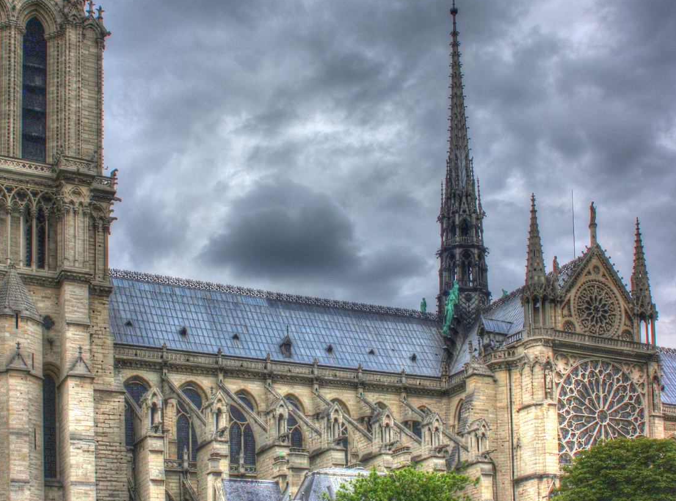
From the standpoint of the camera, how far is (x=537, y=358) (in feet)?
246

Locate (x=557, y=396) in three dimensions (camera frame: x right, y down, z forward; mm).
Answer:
(13605, 9055, 74754)

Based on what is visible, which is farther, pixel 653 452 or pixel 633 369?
pixel 633 369

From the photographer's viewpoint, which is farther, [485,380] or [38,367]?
[485,380]

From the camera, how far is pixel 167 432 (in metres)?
68.7

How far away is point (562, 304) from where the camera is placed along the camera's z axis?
77.4 meters

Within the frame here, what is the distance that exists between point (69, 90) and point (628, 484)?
39.1 metres

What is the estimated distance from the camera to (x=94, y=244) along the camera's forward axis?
229 ft

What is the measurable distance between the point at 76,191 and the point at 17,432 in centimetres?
1506

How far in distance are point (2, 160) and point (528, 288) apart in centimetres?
3320

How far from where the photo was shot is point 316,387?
78.5 metres

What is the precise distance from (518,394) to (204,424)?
20.5 m

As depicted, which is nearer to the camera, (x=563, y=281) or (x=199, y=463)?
(x=199, y=463)

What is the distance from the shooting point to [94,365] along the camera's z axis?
66.9 m

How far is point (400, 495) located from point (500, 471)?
23.3 meters

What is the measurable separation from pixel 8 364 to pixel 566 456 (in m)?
34.0

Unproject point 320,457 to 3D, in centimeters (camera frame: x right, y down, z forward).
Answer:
(-100, 1214, 7065)

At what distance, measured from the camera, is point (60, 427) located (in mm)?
64201

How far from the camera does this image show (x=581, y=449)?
241ft

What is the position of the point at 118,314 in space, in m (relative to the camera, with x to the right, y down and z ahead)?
(-13.87, 4.07, 75.67)

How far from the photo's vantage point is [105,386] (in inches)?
2623
